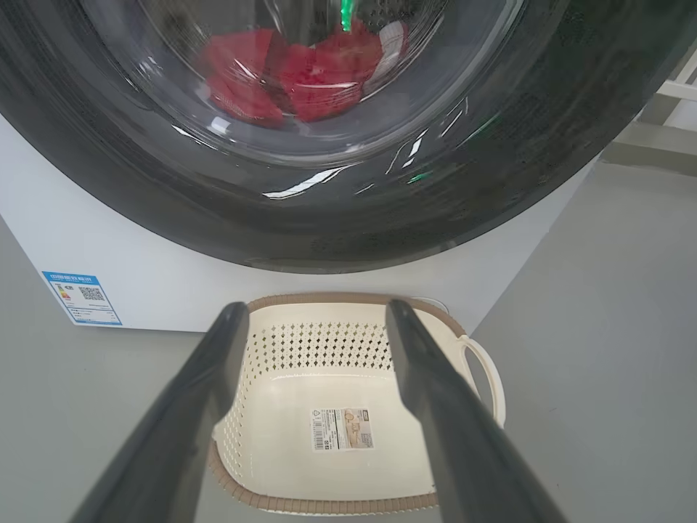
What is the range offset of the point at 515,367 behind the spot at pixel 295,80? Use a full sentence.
Relative to the camera, the point at 515,367 is deeper than the spot at pixel 295,80 by 22.7 cm.

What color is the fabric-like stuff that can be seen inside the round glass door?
Mostly red

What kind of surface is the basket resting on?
It is resting on a plain, smooth grey floor.

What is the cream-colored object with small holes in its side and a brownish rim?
It is a plastic basket, like one used for laundry.

